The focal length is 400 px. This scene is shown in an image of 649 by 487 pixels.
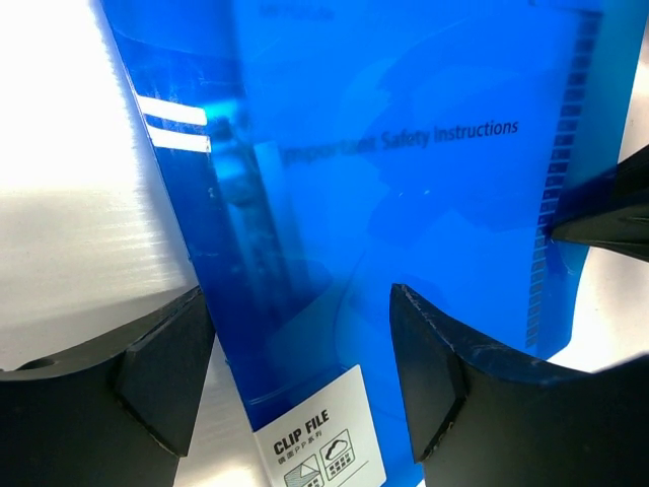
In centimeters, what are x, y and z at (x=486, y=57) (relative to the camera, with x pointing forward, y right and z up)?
(18.1, 7.8, 8.7)

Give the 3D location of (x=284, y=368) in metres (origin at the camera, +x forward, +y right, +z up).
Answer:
(0.162, -0.013, -0.049)

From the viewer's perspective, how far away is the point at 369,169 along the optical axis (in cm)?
16.3

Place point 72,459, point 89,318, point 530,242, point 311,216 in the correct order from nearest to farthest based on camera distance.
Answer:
point 72,459, point 89,318, point 311,216, point 530,242

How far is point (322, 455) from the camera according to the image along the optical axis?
18.2 centimetres

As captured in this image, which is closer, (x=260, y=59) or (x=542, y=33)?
(x=260, y=59)

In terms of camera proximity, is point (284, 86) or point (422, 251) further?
point (422, 251)

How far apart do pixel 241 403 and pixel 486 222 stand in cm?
15.1

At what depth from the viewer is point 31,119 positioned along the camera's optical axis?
0.111m

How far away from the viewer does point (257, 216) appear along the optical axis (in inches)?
5.58

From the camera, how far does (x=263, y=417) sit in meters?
0.161

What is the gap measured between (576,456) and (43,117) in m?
0.141

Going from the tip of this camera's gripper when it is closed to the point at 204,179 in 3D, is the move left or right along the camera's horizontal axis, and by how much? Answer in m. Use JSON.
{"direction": "left", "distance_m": 0.031}

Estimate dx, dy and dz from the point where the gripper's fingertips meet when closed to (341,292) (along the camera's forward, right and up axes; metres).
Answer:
(0.020, 0.016, -0.002)

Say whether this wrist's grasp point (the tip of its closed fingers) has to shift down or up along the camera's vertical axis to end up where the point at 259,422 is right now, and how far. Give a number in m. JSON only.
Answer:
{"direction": "down", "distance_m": 0.054}

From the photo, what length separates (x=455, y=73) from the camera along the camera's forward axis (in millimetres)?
175

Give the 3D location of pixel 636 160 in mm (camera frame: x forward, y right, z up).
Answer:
(225, 183, 50)

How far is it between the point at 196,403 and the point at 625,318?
0.374m

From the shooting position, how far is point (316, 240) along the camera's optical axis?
0.158 metres

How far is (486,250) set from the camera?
21.5 cm

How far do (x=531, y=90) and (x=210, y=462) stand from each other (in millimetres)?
232

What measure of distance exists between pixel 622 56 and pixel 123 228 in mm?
284

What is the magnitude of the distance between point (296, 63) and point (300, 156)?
0.032 meters

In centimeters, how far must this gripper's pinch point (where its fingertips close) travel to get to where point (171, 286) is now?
4.7

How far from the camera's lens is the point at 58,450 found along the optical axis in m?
0.062

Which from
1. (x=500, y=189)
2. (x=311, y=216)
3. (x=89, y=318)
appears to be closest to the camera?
(x=89, y=318)

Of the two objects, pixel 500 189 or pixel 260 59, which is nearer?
pixel 260 59
